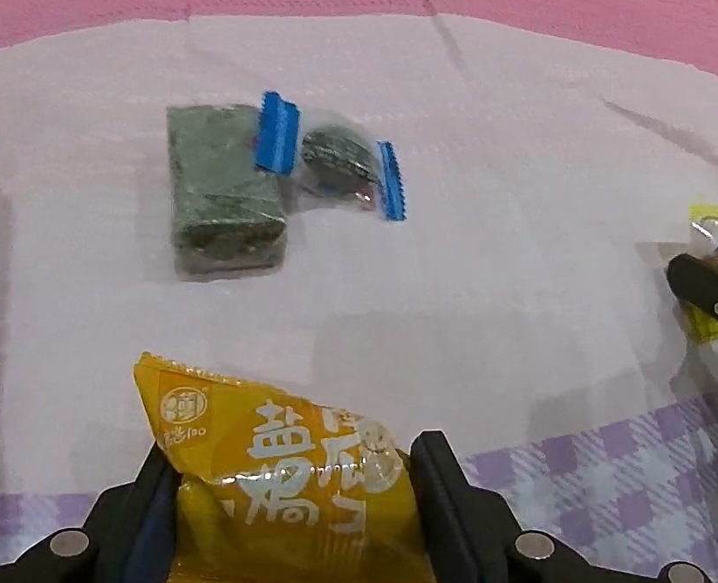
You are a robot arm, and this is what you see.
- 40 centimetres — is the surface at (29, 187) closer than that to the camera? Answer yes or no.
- Yes
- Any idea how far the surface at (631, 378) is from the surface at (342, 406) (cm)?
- Close to 11.2 centimetres.
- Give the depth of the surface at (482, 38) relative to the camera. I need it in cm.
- Roughly 28.8 centimetres from the viewpoint.
